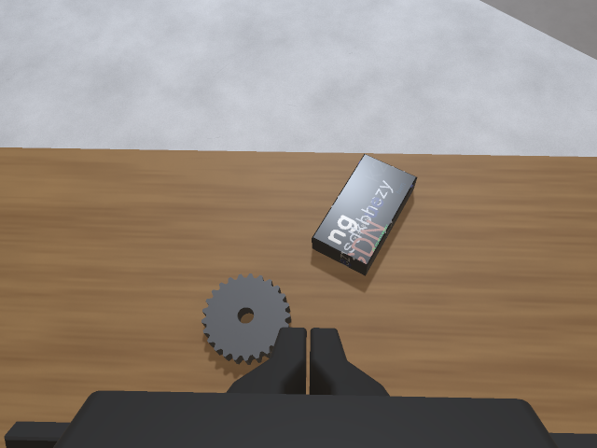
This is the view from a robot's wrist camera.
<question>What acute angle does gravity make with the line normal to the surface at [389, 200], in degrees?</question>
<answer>Approximately 0 degrees</answer>
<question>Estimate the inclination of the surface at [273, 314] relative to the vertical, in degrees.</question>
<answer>Approximately 90 degrees</answer>
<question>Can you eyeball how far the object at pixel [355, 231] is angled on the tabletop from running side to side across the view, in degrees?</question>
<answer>Approximately 60 degrees</answer>
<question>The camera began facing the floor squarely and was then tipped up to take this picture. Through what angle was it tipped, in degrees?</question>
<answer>Approximately 26 degrees</answer>
